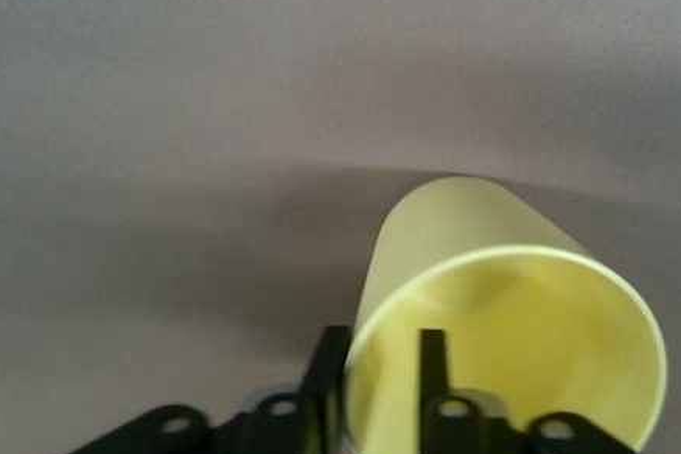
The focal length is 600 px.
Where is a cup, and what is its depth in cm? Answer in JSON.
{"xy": [549, 331], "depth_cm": 18.2}
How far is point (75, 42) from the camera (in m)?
0.187
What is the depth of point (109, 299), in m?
0.210
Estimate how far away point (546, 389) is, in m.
0.170
